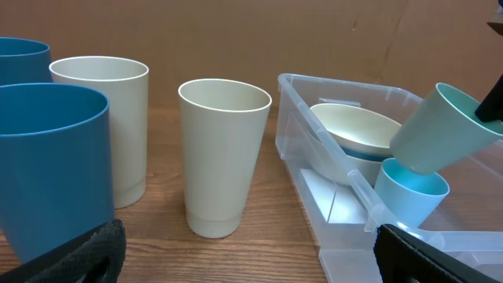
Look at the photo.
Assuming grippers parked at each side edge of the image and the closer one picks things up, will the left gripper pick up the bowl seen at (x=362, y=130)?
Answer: no
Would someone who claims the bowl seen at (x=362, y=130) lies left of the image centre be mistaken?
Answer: yes
